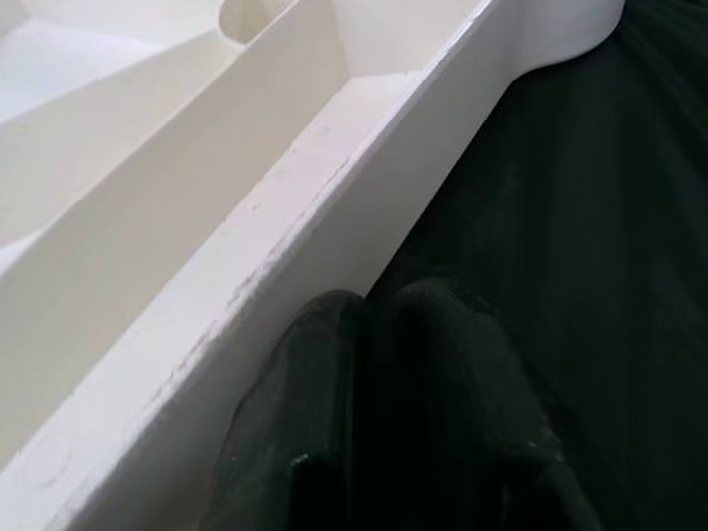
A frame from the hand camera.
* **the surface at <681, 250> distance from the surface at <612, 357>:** 1.4 inches
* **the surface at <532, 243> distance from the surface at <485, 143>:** 1.4 inches
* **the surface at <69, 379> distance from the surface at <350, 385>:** 3.1 inches
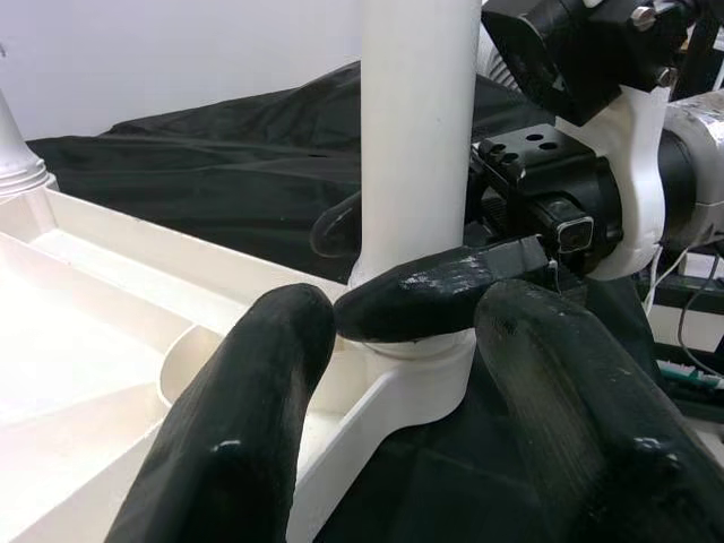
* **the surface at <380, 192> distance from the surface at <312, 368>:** 3.0 inches
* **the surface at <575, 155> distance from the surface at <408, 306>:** 3.1 inches
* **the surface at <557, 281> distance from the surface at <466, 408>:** 3.2 inches
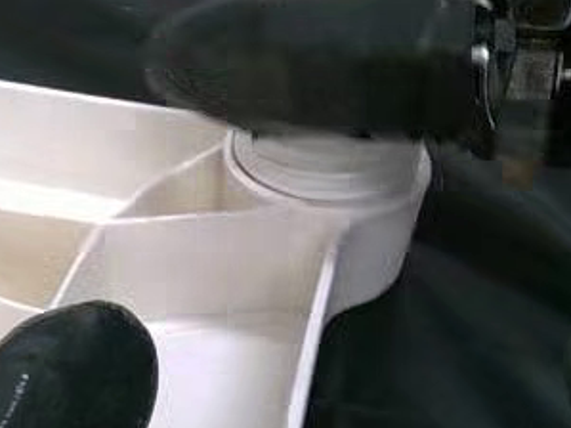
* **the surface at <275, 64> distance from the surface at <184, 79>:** 1.1 inches
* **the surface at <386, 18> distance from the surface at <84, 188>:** 4.2 inches
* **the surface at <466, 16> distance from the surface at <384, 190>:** 2.7 inches
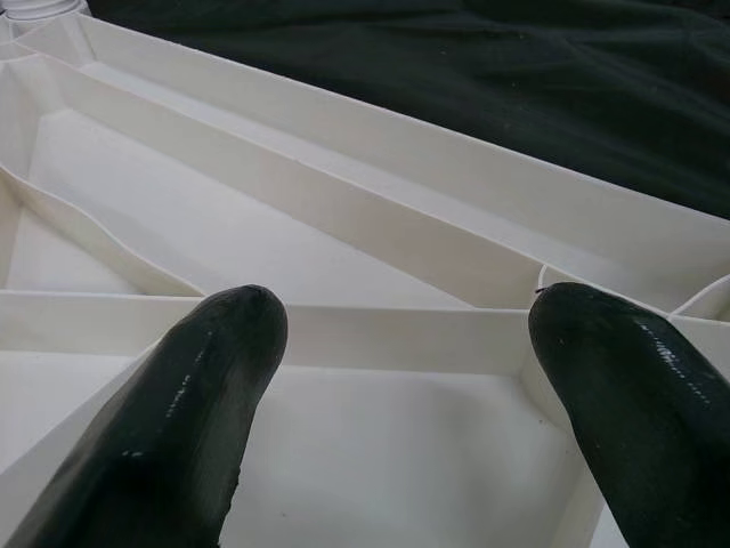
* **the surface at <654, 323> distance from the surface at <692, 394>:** 0.6 inches
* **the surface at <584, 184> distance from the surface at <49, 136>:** 11.1 inches
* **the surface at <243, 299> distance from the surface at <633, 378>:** 2.6 inches
